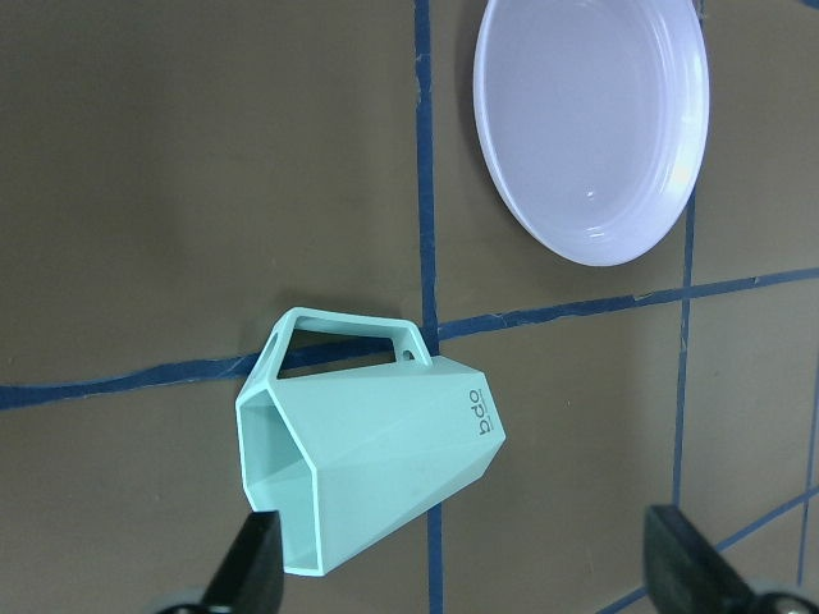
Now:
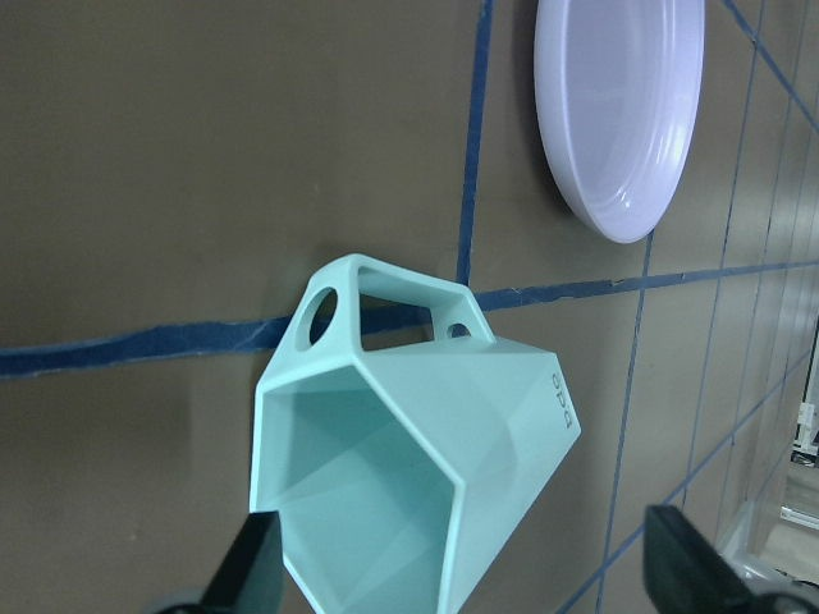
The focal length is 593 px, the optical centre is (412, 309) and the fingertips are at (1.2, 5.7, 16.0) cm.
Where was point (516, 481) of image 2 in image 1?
[394, 472]
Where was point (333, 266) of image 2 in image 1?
[284, 316]
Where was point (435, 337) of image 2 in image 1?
[396, 359]
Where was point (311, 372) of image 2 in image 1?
[253, 394]
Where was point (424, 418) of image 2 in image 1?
[306, 426]
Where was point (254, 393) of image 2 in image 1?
[235, 406]
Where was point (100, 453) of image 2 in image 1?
[130, 445]
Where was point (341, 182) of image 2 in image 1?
[295, 253]
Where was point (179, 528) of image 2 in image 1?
[189, 495]
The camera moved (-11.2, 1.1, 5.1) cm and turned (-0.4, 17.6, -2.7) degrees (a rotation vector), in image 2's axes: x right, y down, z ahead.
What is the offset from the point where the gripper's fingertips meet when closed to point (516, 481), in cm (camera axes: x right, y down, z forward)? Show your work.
Match in image 1: (394, 472)
Lens distortion: small
Without the rotation = (394, 472) rotated by (0.4, -17.6, 2.7) degrees = (196, 472)
Shift in x = 196 - 516 = -320 px
Pixels from centre = 196 - 412 = -216 px
Depth = (focal length · move right - pixels from centre · move ahead) / shift = (593 · (-11.2) - (-216) · 5.1) / (-320) = (-6641.6 - (-1101.6)) / (-320) = -5540 / (-320) = 17.3 cm
Right of the camera = (x - centre x) · depth / focal length = (516 - 412) · 17.3 / 593 = 3.0 cm
Down from the camera = (y - centre y) · depth / focal length = (481 - 309) · 17.3 / 593 = 5.0 cm
From the fingertips = (right, down, depth) - fingertips = (3.0, 5.0, 17.3) - (1.2, 5.7, 16.0) = (1.8, -0.7, 1.3) cm
If I closed now, would that point be between the fingertips? maybe
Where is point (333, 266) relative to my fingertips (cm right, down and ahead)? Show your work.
Match in image 1: (284, 316)
Lens distortion: small
Without the rotation = (284, 316) rotated by (0.4, -17.6, 2.7) degrees = (73, 301)
Shift in x = 73 - 333 = -260 px
Pixels from centre = 73 - 412 = -339 px
Depth = (focal length · move right - pixels from centre · move ahead) / shift = (593 · (-11.2) - (-339) · 5.1) / (-260) = (-6641.6 - (-1728.9)) / (-260) = -4912.7 / (-260) = 18.9 cm
Right of the camera = (x - centre x) · depth / focal length = (333 - 412) · 18.9 / 593 = -2.5 cm
Down from the camera = (y - centre y) · depth / focal length = (266 - 309) · 18.9 / 593 = -1.4 cm
From the fingertips = (right, down, depth) - fingertips = (-2.5, -1.4, 18.9) - (1.2, 5.7, 16.0) = (-3.7, -7.1, 2.9) cm
If I closed now, would that point be between the fingertips? no
